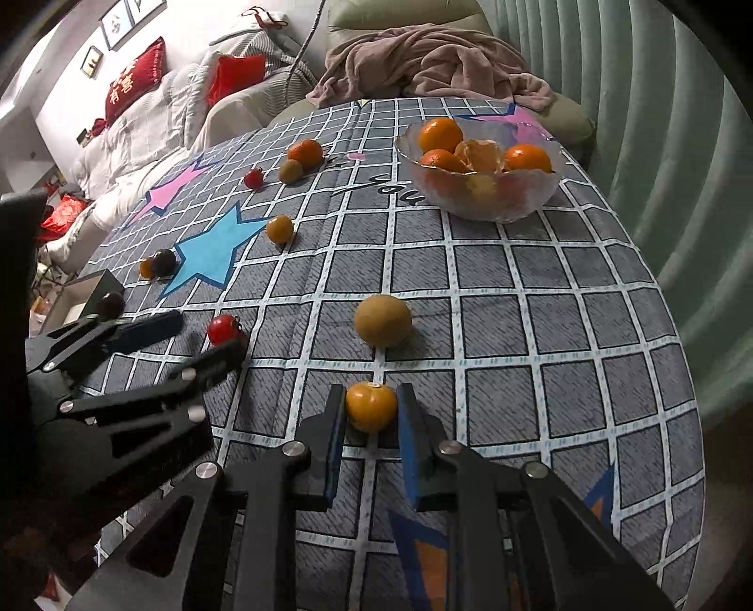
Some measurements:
Question: If the brown fruit at column 382, row 321 were knocked directly away from the dark round fruit at column 163, row 262, would it slide toward the left or right edge of the picture?
Answer: Right

Question: Would a robot that believes the brown fruit at column 382, row 321 is further left than the dark round fruit at column 163, row 262 in this view be mistaken?
Answer: Yes

Question: Would the brown fruit at column 382, row 321 need a longer hook than the dark round fruit at column 163, row 262 to pull it in to the camera?
Answer: No

Question: Calling sorted(objects, key=lambda o: o.y) on pixel coordinates with y pointing down, which is first, the orange persimmon-like fruit at column 370, row 402 or the dark round fruit at column 163, row 262?
Answer: The dark round fruit

Question: If the picture loses rows of pixels from its bottom, does the dark round fruit at column 163, row 262 outlast the orange persimmon-like fruit at column 370, row 402?
Answer: Yes

